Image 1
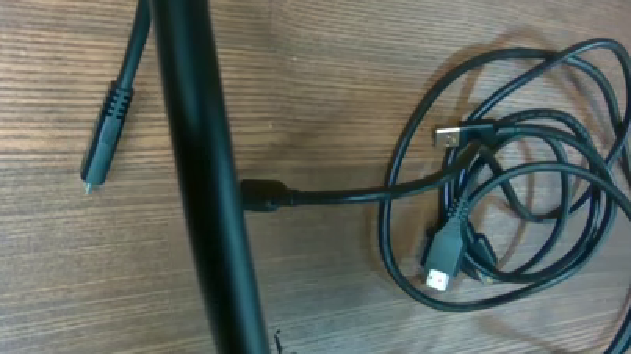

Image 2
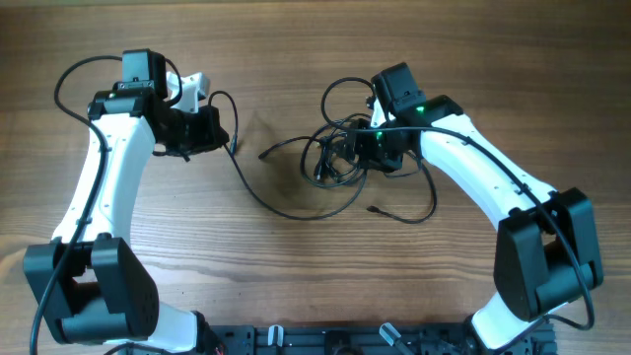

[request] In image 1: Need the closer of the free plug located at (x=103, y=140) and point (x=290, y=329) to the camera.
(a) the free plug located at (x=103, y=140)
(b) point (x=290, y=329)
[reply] a
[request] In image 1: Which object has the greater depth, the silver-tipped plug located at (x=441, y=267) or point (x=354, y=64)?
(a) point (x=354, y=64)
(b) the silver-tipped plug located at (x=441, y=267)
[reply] b
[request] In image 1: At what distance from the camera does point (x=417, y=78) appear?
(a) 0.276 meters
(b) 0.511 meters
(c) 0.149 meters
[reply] a
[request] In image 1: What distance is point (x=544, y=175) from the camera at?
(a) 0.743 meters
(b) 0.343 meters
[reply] b
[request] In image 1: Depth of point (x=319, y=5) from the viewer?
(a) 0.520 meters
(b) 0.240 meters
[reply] b
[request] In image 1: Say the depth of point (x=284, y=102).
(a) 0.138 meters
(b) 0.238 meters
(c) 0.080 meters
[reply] b
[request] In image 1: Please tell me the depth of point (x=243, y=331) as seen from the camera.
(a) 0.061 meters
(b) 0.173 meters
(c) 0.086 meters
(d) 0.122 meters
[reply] a
